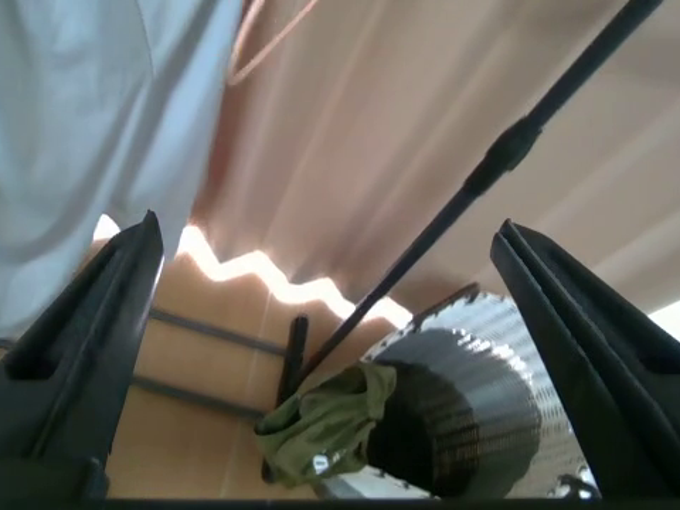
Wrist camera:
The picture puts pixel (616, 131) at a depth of 749 mm.
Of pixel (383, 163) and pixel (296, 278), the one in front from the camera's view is pixel (383, 163).
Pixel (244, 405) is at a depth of 981 mm.
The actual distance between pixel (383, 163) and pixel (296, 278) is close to 436 mm.
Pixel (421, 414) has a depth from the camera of 1091 mm.
